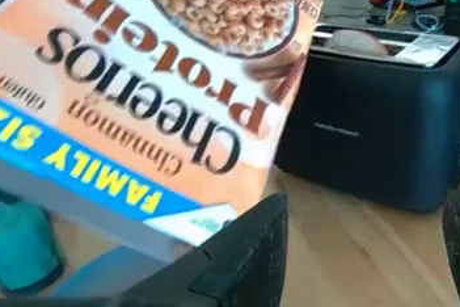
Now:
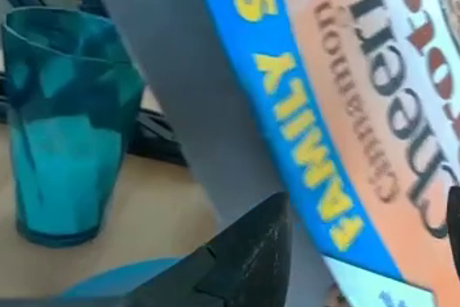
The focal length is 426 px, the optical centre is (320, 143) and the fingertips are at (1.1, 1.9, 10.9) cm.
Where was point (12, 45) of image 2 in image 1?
out of view
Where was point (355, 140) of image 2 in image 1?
[137, 154]
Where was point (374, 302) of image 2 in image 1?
[186, 227]
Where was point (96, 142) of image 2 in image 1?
[19, 211]
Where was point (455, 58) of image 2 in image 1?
[205, 52]
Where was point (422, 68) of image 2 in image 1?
[176, 80]
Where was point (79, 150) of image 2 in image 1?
[11, 222]
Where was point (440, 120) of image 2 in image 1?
[205, 101]
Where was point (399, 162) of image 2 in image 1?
[177, 147]
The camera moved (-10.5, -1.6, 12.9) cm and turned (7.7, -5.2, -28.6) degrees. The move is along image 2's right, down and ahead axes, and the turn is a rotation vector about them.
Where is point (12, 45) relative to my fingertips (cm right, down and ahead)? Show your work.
Same point in image 1: out of view, so can't triangulate
Depth by eye ≈ 25.6 cm
Right of the camera ≈ -18.7 cm
Down from the camera ≈ -5.9 cm
From the fingertips = (right, down, depth) − fingertips = (-18.7, -5.9, 25.6) − (1.1, 1.9, 10.9) = (-19.8, -7.8, 14.7) cm
Would closing now pinch that exact spot? no
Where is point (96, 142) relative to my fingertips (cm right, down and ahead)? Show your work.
Same point in image 1: (19, 211)
Lens distortion: small, but the parallax is too slight for a reliable depth
Depth by eye ≈ 29.4 cm
Right of the camera ≈ -15.6 cm
Down from the camera ≈ 0.0 cm
From the fingertips = (right, down, depth) − fingertips = (-15.6, 0.0, 29.4) − (1.1, 1.9, 10.9) = (-16.7, -1.9, 18.5) cm
Would closing now pinch that exact spot? no
